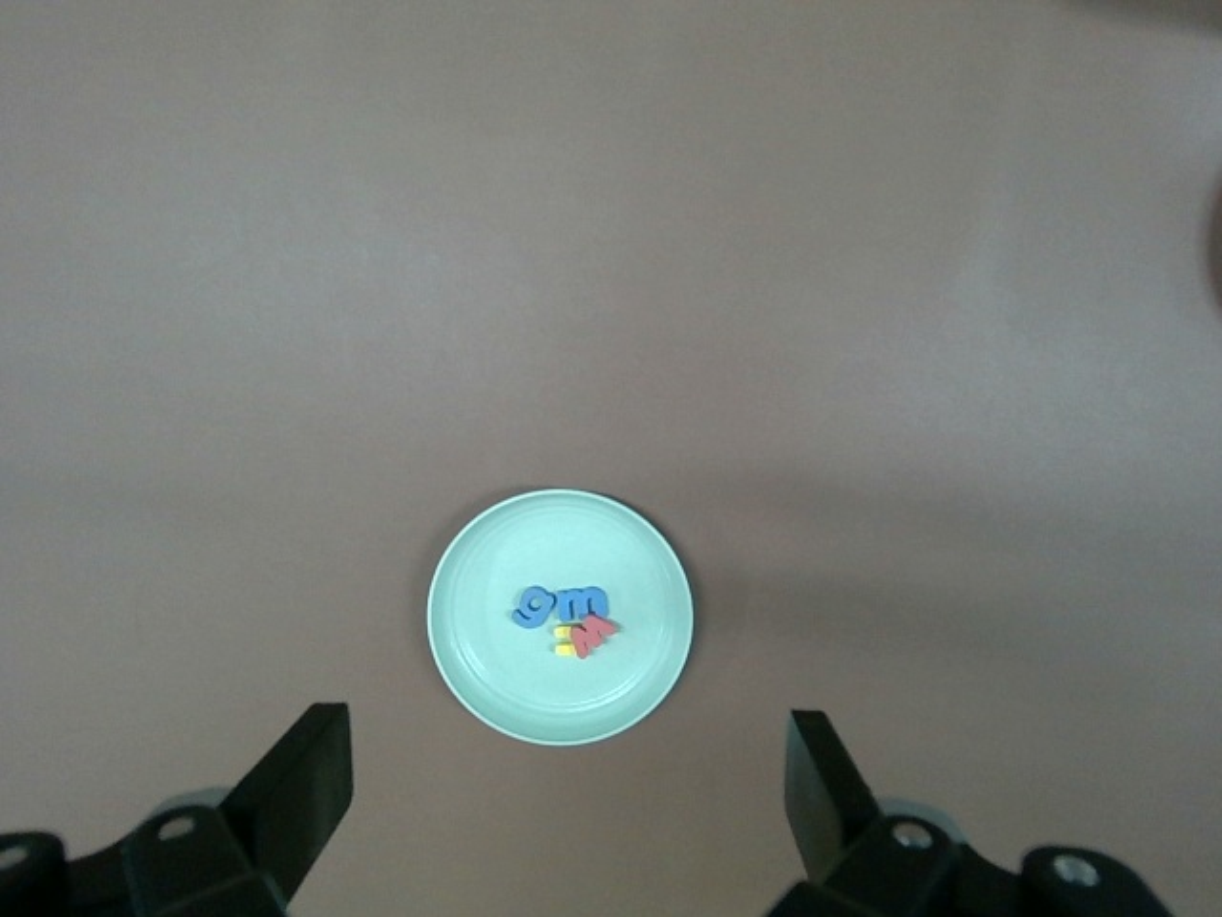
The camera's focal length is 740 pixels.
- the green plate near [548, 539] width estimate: 199mm
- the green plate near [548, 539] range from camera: 570mm
